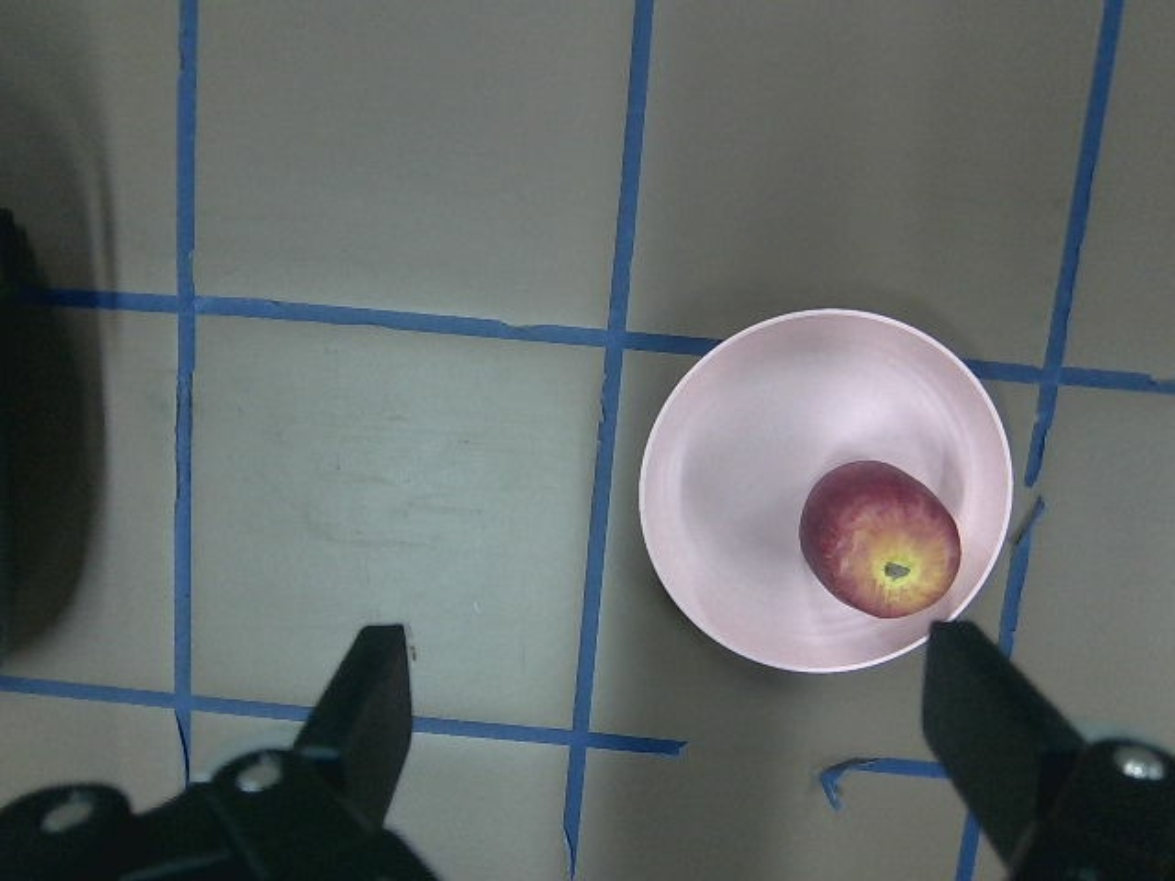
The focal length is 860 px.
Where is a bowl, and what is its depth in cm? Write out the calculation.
Pixel: (817, 390)
Opposite edges: (639, 490), (1012, 490)
Apparent size = 1012 - 639 = 373 px
Actual size ≈ 19.7 cm
Depth = focal length * actual size / apparent size = 860 * 19.7 / 373 = 45.4 cm
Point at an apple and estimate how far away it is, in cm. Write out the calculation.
Pixel: (878, 536)
Opposite edges: (819, 480), (937, 598)
Apparent size = sqrt((937 - 819)^2 + (598 - 480)^2) = 167 px
Actual size ≈ 8.2 cm
Depth = focal length * actual size / apparent size = 860 * 8.2 / 167 = 42.2 cm
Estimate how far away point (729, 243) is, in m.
0.46
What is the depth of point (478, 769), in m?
0.51
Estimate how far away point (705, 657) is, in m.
0.50
